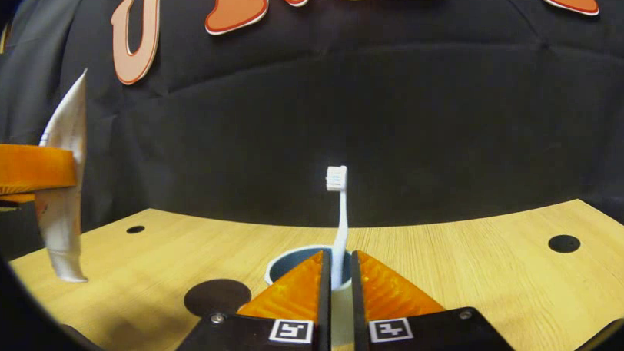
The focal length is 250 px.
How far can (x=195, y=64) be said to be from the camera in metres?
0.349

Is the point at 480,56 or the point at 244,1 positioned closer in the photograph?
the point at 480,56

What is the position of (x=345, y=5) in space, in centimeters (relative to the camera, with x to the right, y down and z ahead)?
(3.7, -24.1, 23.9)

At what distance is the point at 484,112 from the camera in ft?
0.829

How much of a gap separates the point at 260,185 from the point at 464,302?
36.2cm

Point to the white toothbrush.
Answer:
(341, 245)

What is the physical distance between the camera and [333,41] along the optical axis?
0.887ft

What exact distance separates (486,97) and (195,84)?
1.481 feet

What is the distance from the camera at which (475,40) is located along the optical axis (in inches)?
8.26

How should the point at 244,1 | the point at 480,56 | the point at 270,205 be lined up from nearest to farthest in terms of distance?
the point at 480,56
the point at 244,1
the point at 270,205

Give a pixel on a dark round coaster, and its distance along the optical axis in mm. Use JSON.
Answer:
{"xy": [217, 296], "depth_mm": 261}

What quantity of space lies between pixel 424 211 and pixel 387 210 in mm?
59

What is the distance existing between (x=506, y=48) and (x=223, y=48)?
0.411m

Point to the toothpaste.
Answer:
[64,203]

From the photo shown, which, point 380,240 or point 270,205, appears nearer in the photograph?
point 380,240

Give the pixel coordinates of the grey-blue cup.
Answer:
(291, 262)

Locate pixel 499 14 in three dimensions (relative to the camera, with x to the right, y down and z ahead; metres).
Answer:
(0.235, -0.224, 0.176)

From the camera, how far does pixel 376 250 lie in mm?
327

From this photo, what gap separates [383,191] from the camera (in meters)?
0.356

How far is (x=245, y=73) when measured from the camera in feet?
1.081

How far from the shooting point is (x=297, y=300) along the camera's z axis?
9.8 centimetres
